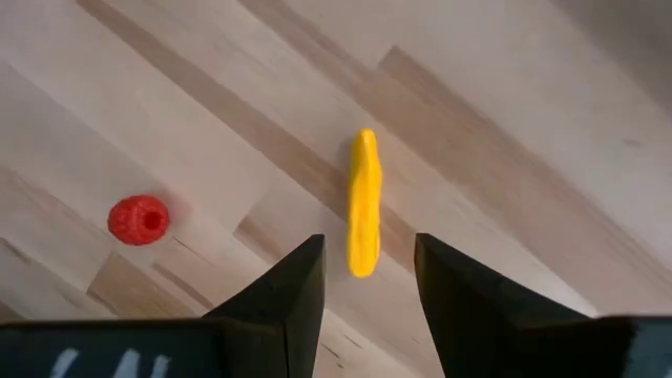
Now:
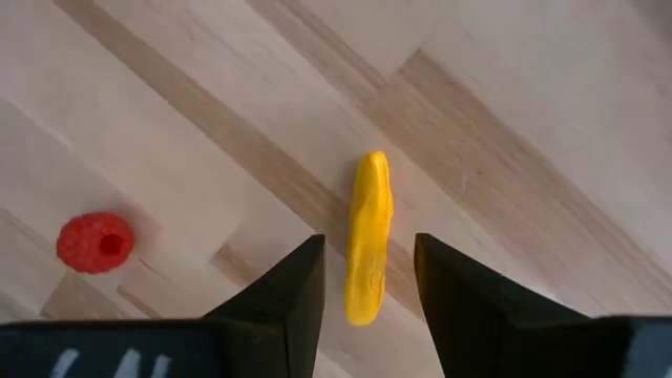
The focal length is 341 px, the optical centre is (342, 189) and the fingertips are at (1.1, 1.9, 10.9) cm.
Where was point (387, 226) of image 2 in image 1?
[379, 191]
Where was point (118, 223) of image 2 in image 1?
[156, 204]
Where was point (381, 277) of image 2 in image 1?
[376, 234]
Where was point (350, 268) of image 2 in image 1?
[349, 228]
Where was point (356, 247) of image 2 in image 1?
[353, 211]
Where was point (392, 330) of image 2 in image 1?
[388, 283]
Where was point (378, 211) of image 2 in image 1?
[370, 180]
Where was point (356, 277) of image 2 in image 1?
[355, 236]
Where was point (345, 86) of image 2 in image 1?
[338, 79]
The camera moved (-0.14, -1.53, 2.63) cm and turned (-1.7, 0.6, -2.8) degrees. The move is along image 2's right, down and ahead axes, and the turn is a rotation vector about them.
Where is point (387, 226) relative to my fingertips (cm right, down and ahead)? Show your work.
In image 1: (379, 191)
Lens distortion: small
Corrected for the turn = (379, 191) rotated by (1.7, -0.6, 2.8) degrees = (376, 183)
Shift in y = 183 - 226 = -43 px
Pixels from centre = 183 - 189 = -6 px
Depth = (focal length · move down - pixels from centre · move ahead) / shift = (341 · (-1.53) - (-6) · 2.63) / (-43) = (-521.73 - (-15.78)) / (-43) = -505.95 / (-43) = 11.8 cm
Right of the camera = (x - centre x) · depth / focal length = (387 - 342) · 11.8 / 341 = 1.6 cm
Down from the camera = (y - centre y) · depth / focal length = (226 - 189) · 11.8 / 341 = 1.3 cm
Offset = (right, down, depth) - fingertips = (1.6, 1.3, 11.8) - (1.1, 1.9, 10.9) = (0.5, -0.6, 0.9) cm
Between the fingers? maybe
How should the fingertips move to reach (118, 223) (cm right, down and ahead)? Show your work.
In image 1: (156, 204)
Lens distortion: small
Corrected for the turn = (156, 204) rotated by (1.7, -0.6, 2.8) degrees = (151, 185)
Shift in y = 185 - 223 = -38 px
Pixels from centre = 185 - 189 = -4 px
Depth = (focal length · move down - pixels from centre · move ahead) / shift = (341 · (-1.53) - (-4) · 2.63) / (-38) = (-521.73 - (-10.52)) / (-38) = -511.21 / (-38) = 13.5 cm
Right of the camera = (x - centre x) · depth / focal length = (118 - 342) · 13.5 / 341 = -8.9 cm
Down from the camera = (y - centre y) · depth / focal length = (223 - 189) · 13.5 / 341 = 1.3 cm
Offset = (right, down, depth) - fingertips = (-8.9, 1.3, 13.5) - (1.1, 1.9, 10.9) = (-10.0, -0.6, 2.6) cm
Between the fingers? no
